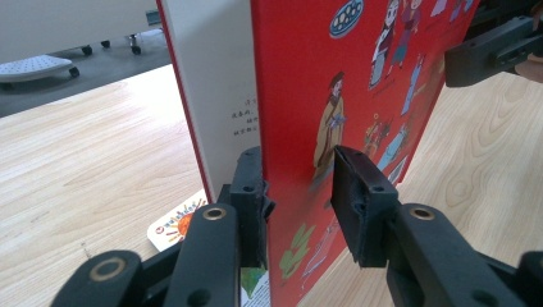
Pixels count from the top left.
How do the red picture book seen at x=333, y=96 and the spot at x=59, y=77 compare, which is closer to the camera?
the red picture book seen at x=333, y=96
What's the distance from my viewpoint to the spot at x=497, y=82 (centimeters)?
46 cm
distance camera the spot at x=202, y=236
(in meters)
0.06 m
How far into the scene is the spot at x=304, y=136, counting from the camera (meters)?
0.08 m
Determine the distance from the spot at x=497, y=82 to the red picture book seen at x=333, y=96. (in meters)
0.53 m
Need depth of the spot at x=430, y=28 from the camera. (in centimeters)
13 cm
